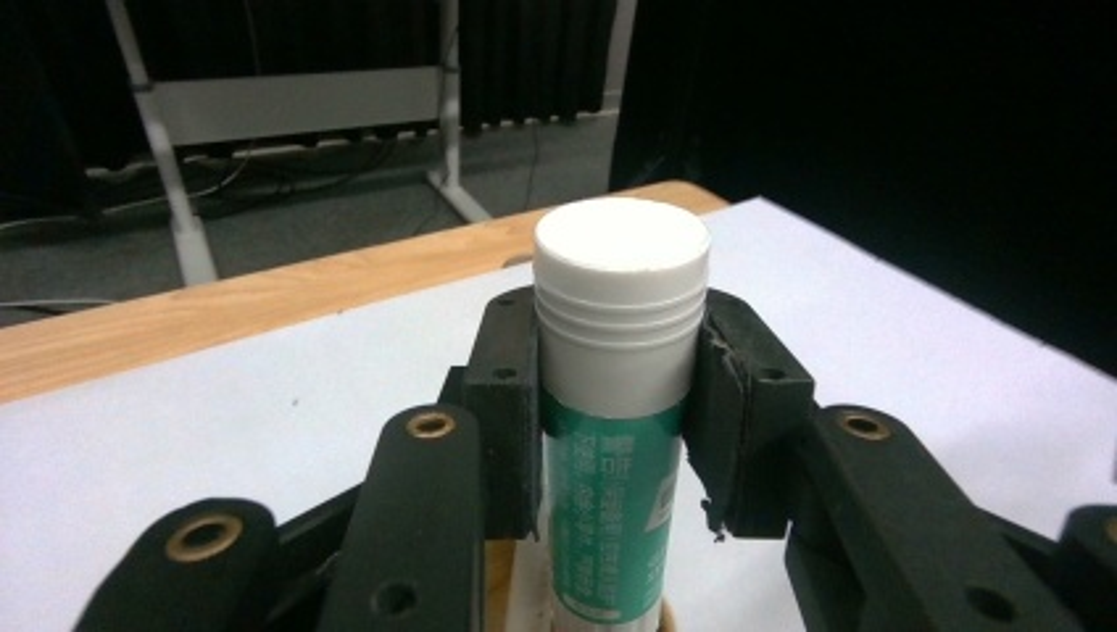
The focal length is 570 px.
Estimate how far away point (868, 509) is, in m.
0.055
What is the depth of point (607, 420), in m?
0.083
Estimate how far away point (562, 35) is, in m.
2.333
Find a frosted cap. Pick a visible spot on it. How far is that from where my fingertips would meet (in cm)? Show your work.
Where the fingertips would meet: at (606, 354), depth: about 11.4 cm
Frosted cap: at (623, 246), depth: about 8.3 cm
Forward = object depth - fingertip depth = 8.3 - 11.4 = -3.1 cm
Right of the fingertips: about 0.0 cm
Down from the fingertips: about -1.8 cm
Straight-line distance = sqrt(forward^2 + right^2 + down^2) = sqrt((-3.1)^2 + 0.0^2 + (-1.8)^2) = 3.6 cm
